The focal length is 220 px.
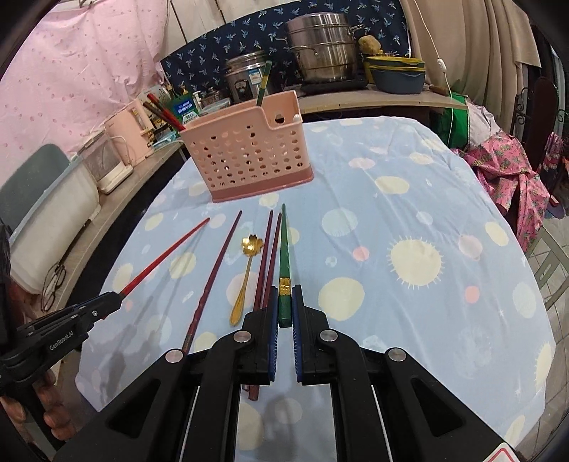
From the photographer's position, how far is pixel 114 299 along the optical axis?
16.1 cm

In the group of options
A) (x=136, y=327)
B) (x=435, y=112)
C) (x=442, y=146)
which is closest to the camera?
(x=136, y=327)

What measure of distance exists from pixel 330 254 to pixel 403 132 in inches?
15.54

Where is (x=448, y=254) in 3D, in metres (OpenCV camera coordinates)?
(0.187, 0.018, 0.202)

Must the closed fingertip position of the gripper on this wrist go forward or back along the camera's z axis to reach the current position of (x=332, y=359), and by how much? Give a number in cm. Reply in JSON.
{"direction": "back", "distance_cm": 6.1}

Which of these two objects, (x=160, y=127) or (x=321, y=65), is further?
(x=160, y=127)

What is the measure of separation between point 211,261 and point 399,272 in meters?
0.232

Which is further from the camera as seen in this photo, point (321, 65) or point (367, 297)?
point (321, 65)

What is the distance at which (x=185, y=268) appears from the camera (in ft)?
0.946

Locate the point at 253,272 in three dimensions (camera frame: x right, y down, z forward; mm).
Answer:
(-38, 40, 257)

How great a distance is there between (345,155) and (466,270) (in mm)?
297

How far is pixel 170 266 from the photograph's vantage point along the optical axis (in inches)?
11.81

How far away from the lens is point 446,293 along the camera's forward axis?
17.5 centimetres

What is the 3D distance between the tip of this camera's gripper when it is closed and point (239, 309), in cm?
11.4

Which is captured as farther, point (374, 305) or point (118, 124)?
point (118, 124)

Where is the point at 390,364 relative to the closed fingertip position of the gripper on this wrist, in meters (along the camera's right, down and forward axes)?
(0.034, 0.005, -0.070)

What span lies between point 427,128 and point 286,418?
635mm

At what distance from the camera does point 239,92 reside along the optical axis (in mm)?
835

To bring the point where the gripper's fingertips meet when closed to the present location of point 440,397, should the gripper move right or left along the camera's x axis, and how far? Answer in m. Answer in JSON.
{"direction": "right", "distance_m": 0.046}

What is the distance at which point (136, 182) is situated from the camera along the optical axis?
0.515 meters

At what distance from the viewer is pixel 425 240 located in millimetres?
224

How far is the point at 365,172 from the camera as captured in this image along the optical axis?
1.103 ft

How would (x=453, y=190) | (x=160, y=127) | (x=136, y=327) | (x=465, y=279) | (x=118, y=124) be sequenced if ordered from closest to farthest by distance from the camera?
(x=465, y=279), (x=136, y=327), (x=453, y=190), (x=118, y=124), (x=160, y=127)

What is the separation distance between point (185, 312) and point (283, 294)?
0.177 m

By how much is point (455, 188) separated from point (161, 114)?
459 millimetres

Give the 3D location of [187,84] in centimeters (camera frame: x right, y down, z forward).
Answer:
(-62.8, -98.6, 104.2)

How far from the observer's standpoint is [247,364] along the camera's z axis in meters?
0.067
